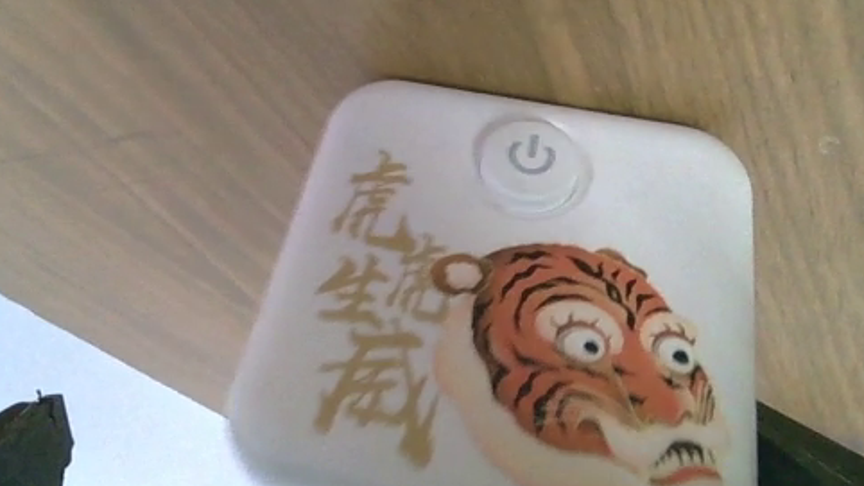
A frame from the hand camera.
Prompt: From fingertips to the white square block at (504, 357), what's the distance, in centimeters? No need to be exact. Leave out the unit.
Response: 3

